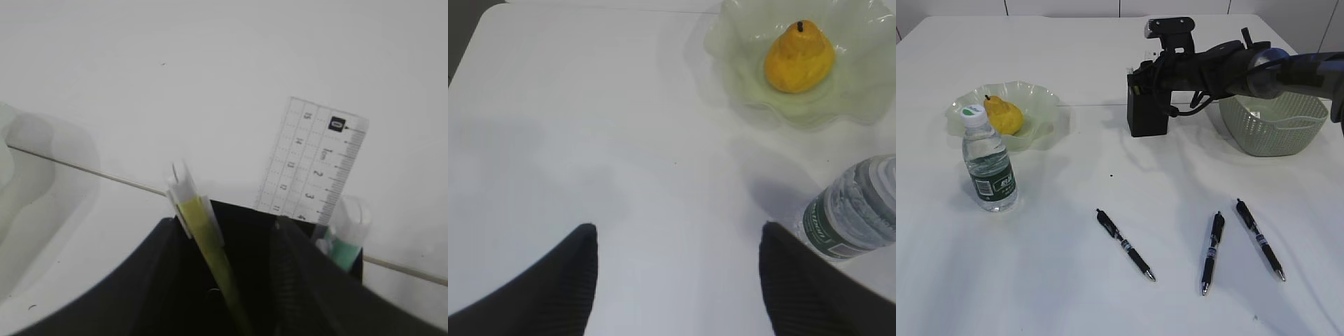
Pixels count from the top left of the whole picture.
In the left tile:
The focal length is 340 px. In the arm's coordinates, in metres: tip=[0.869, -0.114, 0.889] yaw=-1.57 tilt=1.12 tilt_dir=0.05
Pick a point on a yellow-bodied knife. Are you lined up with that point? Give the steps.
Yellow-bodied knife: pixel (208, 239)
Going straight down, the gripper lands at: (228, 267)
Error right in the image: about -0.007 m
Error up in the image: about 0.005 m
Image right, in the arm's axes = (cos(yaw), sin(yaw)) = (cos(-1.57), sin(-1.57)) = (0.001, -1.000)
Image up, in the arm's axes = (-sin(yaw), cos(yaw)) = (1.000, 0.001)
Move = error right * image right + error up * image up = -0.007 * (0.001, -1.000) + 0.005 * (1.000, 0.001) = (0.005, 0.007) m
Goal = tip + move = (0.869, -0.114) + (0.005, 0.007) = (0.874, -0.107) m
Distance to move = sqrt(0.005^2 + 0.007^2) = 0.009 m
Lined up (within 0.02 m)? 0.009 < 0.02, so yes
